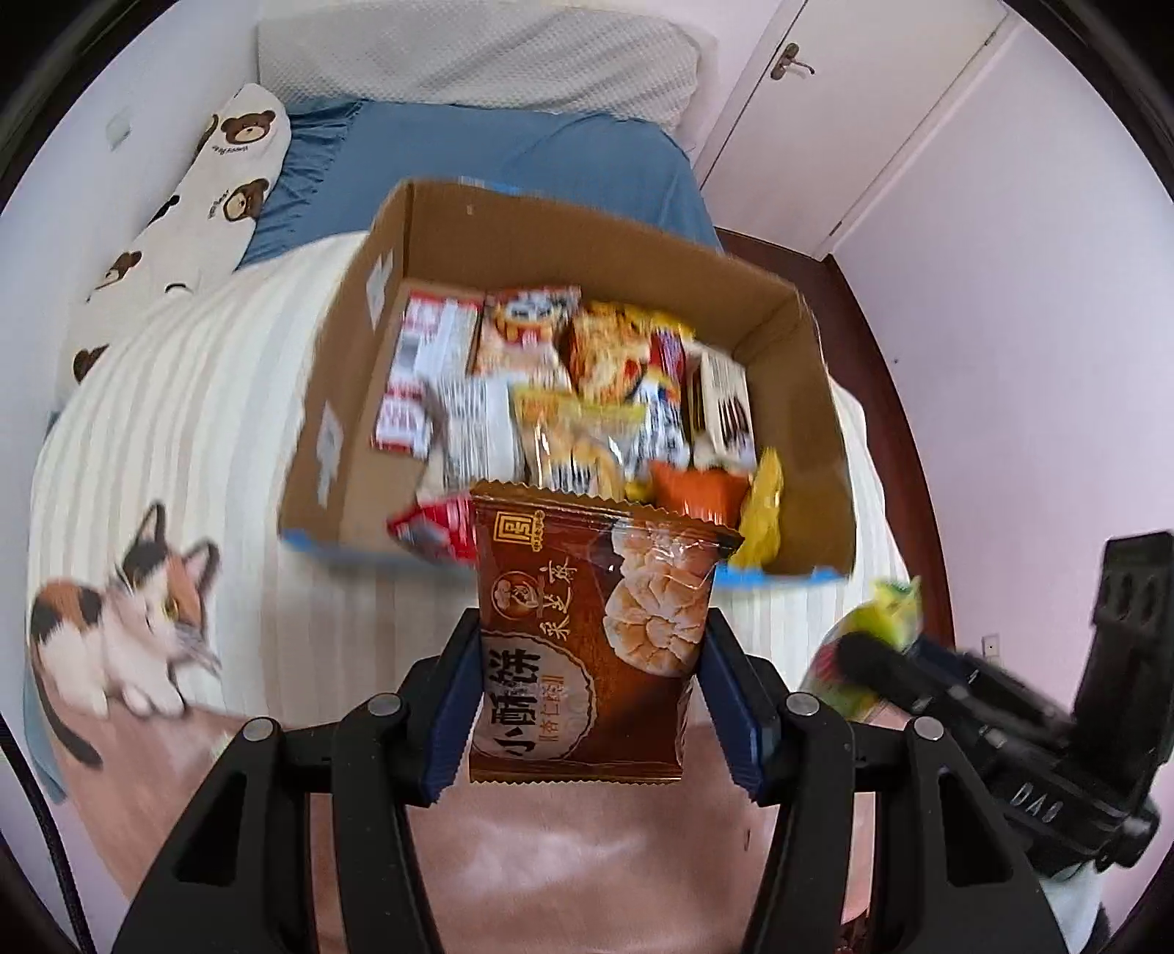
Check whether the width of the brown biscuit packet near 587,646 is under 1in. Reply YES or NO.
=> NO
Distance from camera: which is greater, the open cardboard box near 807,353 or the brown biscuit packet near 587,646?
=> open cardboard box
